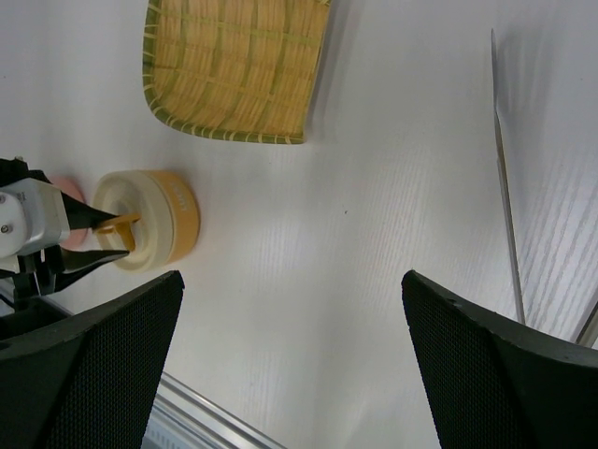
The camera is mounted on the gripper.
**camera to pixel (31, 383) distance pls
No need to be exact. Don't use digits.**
sixty-six millimetres

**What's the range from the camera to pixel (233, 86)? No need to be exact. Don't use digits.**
three hundred sixty-five millimetres

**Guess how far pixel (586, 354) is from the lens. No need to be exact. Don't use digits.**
seventy-one millimetres

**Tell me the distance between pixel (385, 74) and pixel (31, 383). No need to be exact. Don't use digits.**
three hundred five millimetres

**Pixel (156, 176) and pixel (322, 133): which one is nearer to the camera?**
pixel (322, 133)

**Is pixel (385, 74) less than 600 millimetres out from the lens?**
yes

